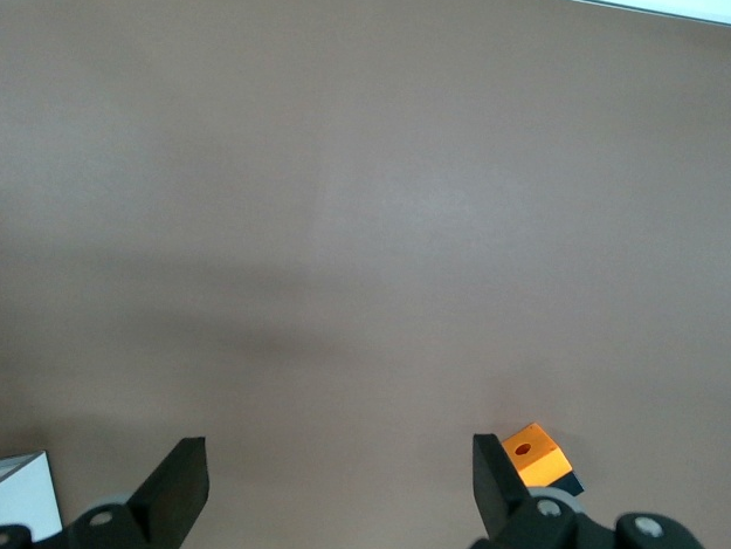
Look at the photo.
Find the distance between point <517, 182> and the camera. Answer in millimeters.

about 572 mm

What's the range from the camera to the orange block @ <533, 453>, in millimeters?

about 545 mm

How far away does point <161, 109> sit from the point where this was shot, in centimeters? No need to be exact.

about 56 cm

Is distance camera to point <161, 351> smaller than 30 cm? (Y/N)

N

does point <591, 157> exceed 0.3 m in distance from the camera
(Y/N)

Y

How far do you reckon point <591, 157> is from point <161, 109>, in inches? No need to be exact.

about 21 in

